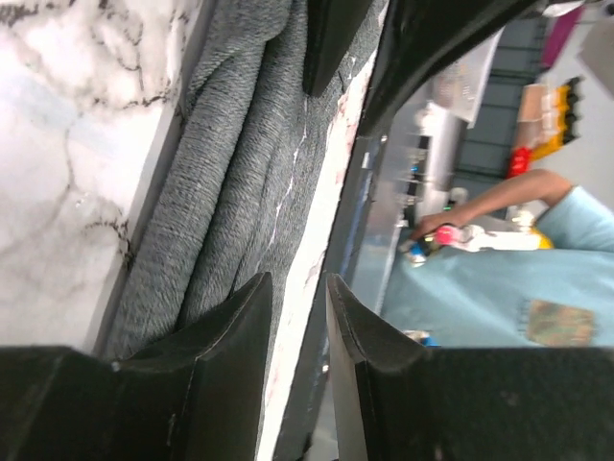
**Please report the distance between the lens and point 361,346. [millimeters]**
78 mm.

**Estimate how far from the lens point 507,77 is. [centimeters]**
226.5 cm.

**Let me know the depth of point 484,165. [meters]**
2.246 m.

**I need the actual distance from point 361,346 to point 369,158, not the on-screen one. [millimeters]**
323 mm.

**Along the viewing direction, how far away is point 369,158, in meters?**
0.381 m.

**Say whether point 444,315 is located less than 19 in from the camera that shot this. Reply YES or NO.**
NO.

